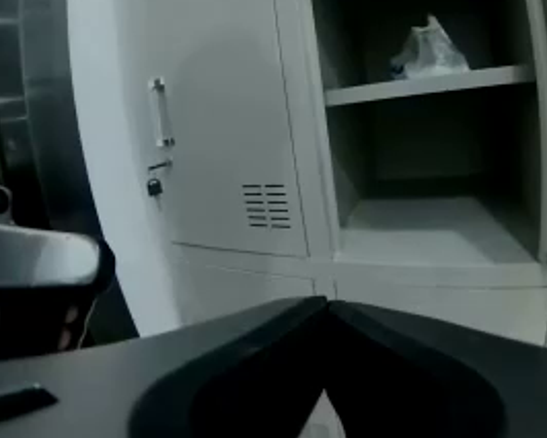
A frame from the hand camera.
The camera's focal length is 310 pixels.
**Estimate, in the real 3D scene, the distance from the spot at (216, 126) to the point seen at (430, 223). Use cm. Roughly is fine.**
roughly 35 centimeters

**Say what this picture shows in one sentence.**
A pale grey cabinet with a closed, vented door beside open shelves, one holding a crumpled plastic bag, is seen past dark gripper jaws.

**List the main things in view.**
cabinet door, handle, keys, vent slots, open shelves, plastic bag, gripper jaws

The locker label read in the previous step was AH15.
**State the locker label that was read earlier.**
AH15

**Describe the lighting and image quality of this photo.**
dim, low resolution, slightly blurry

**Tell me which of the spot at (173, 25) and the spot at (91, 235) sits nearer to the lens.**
the spot at (173, 25)

